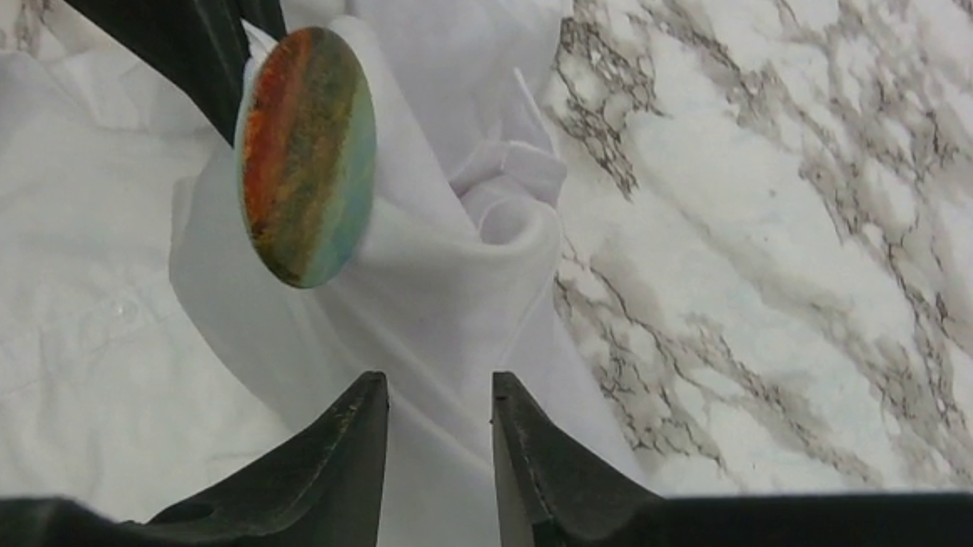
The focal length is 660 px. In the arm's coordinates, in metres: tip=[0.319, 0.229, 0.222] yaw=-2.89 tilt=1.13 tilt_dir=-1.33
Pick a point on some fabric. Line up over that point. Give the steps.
Fabric: pixel (118, 356)
Going straight down, the gripper lands at: (440, 400)
Offset right in the picture ≈ -0.182 m
Offset up in the picture ≈ 0.047 m
Picture right, in the arm's axes = (cos(yaw), sin(yaw)) = (cos(-2.89), sin(-2.89)) = (-0.969, -0.249)
Picture up, in the arm's axes = (-sin(yaw), cos(yaw)) = (0.249, -0.969)
Move = offset right × picture right + offset up × picture up = -0.182 × (-0.969, -0.249) + 0.047 × (0.249, -0.969) = (0.188, 0.000) m
Goal = tip + move = (0.319, 0.229) + (0.188, 0.000) = (0.507, 0.229) m
Distance to move = √(0.188² + 0.000²) = 0.188 m
Lined up before the move (within 0.02 m)? 0.188 ≥ 0.02, so no
